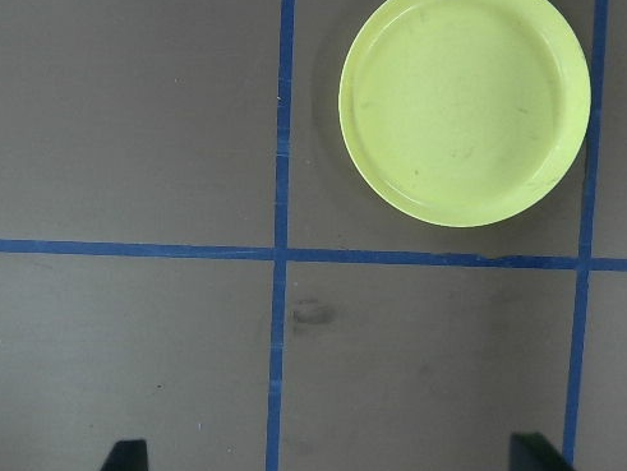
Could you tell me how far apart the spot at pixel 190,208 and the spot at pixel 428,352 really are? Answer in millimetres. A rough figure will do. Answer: Approx. 218 mm
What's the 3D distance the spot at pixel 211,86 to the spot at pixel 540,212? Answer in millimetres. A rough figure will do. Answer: Approx. 271 mm
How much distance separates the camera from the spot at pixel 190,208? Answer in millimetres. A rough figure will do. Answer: Approx. 452 mm
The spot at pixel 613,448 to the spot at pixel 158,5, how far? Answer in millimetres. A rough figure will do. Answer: Approx. 499 mm
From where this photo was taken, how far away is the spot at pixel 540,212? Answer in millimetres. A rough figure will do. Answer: Approx. 466 mm
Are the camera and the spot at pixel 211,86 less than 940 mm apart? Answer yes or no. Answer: Yes
